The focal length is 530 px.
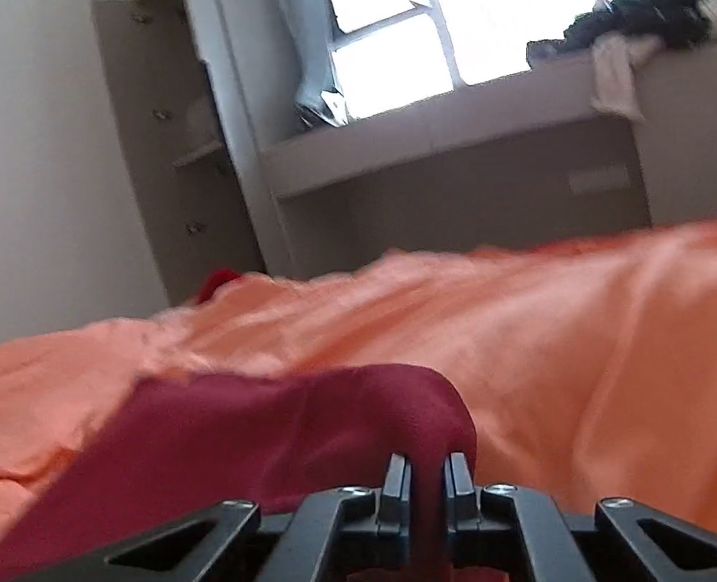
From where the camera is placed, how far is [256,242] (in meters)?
1.95

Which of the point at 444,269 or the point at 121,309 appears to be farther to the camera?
the point at 121,309

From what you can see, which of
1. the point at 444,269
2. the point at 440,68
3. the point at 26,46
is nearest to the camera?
the point at 444,269

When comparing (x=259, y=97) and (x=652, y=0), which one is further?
(x=259, y=97)

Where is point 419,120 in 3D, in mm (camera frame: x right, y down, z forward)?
(195, -579, 1751)

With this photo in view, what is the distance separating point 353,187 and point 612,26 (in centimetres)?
137.0

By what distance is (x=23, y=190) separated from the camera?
1.70 m

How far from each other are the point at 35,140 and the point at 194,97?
2.888 feet

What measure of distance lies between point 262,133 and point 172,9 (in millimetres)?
1013

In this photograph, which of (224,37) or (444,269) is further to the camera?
(224,37)

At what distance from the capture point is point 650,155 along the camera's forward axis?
1.42 m

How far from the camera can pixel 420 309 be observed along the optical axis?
1.870ft

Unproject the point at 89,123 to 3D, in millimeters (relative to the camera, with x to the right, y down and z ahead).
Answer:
(-1128, -702, 1963)

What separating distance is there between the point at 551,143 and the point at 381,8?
1064 mm

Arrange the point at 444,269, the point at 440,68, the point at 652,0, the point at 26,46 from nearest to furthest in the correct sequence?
the point at 444,269 → the point at 652,0 → the point at 26,46 → the point at 440,68

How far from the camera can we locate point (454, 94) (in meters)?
1.67

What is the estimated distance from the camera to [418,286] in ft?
2.13

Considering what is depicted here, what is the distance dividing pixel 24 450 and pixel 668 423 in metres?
0.64

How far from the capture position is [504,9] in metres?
2.21

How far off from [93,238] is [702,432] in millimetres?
2142

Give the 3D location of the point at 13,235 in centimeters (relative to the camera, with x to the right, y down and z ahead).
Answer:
(-126.0, -22.3, 165.4)

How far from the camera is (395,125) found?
1796 mm

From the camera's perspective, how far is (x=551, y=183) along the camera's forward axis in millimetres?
2070
